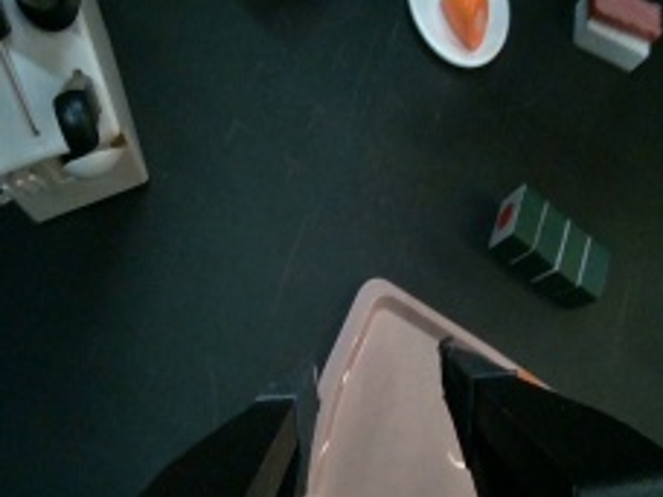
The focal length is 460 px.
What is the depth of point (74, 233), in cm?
30.7
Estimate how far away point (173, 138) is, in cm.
33.0
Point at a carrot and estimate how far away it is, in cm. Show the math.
Position in the image: (463, 4)
Edge pixels: (446, 14), (487, 14)
Apparent size = 487 - 446 = 41 px
Real size ≈ 3.6 cm
Distance from the camera = focal length × real size / apparent size = 460 × 3.6 / 41 = 40.4 cm
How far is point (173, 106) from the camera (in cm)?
33.2
